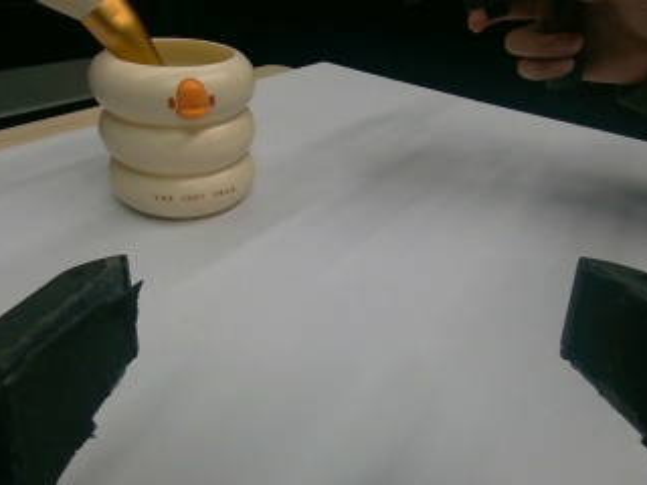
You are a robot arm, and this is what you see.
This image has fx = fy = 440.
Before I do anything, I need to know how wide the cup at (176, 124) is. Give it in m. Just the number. 0.097
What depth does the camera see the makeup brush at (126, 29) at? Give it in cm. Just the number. 26.4
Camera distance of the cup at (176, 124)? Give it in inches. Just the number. 10.2
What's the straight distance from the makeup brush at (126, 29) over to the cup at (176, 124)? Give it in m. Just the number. 0.067
